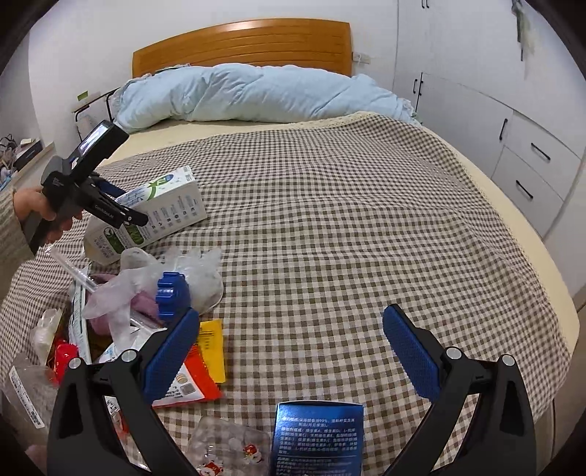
distance from the dark blue printed box at column 317, row 435 to the point at column 133, row 207 (inches)? Digits only.
Answer:
12.8
The dark blue printed box at column 317, row 435 — depth (inches)? Digits only.
Answer:
4.0
For the log: distance between the point at column 230, row 176 and the point at column 437, row 264 (inches)? Digits only.
Answer:
15.5
Quick one: depth of the point at column 437, row 264 (inches)? Digits only.
Answer:
10.3
Distance of the point at column 416, row 196 from the lens (inches)? Digits only.
Answer:
14.4
Camera-to-point at column 269, row 214 range (inches)? Digits only.
Answer:
13.0
